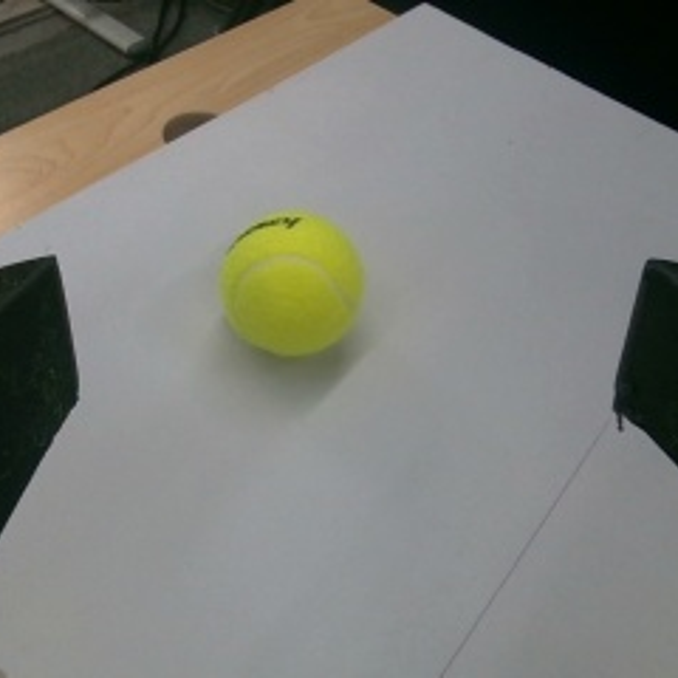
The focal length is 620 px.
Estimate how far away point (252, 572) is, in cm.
24.1
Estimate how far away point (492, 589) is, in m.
0.246
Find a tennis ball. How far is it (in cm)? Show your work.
Position in the image: (292, 283)
Edge pixels: (221, 283), (363, 283)
Apparent span = 363 − 221 = 142 px
Physical span ≈ 6.2 cm
Distance from the camera = focal length × physical span / apparent span = 620 × 6.2 / 142 = 27.1 cm
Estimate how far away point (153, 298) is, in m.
0.314
